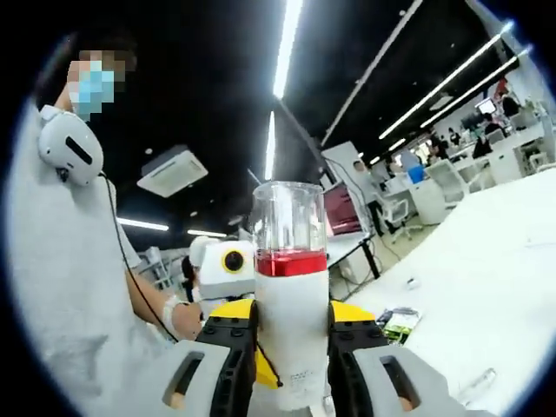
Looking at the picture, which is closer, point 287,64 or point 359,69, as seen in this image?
point 287,64

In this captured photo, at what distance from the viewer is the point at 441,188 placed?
1465 millimetres

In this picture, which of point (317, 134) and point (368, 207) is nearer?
point (368, 207)

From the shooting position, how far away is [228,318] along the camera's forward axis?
0.076 m

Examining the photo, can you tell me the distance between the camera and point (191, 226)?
4.513m

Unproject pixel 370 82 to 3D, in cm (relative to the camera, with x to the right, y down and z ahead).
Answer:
(148.5, -247.9, 245.9)

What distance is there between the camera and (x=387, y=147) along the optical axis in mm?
4785

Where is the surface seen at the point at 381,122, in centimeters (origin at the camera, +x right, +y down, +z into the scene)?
(253.8, -261.7, 411.8)

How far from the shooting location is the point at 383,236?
3.299 metres

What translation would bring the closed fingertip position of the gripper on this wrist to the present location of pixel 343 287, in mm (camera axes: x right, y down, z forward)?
(642, 781, 1924)

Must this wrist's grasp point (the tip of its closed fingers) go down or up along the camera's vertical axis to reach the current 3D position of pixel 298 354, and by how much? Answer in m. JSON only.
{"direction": "down", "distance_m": 0.019}

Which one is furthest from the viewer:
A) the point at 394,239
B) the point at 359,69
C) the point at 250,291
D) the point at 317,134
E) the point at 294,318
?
the point at 317,134

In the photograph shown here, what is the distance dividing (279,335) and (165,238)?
5.423m

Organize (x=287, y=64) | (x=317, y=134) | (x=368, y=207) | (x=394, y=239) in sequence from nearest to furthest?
(x=287, y=64) → (x=394, y=239) → (x=368, y=207) → (x=317, y=134)

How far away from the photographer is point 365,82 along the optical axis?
2445 mm

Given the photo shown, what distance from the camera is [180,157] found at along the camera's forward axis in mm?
2061

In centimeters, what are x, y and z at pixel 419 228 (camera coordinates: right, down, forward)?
(214.9, 18.2, 250.6)

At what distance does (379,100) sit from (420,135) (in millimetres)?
2055

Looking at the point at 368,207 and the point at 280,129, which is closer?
the point at 280,129

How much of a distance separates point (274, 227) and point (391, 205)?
3.023m

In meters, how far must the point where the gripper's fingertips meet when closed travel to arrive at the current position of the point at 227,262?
0.097

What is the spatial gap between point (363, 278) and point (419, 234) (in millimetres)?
1293

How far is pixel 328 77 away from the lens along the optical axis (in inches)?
84.16

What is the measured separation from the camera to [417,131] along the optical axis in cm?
406.3

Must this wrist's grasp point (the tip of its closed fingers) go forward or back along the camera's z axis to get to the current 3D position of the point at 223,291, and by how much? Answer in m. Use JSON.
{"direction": "forward", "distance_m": 0.050}

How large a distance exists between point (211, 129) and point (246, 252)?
8.296ft

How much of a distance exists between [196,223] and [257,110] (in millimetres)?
3536
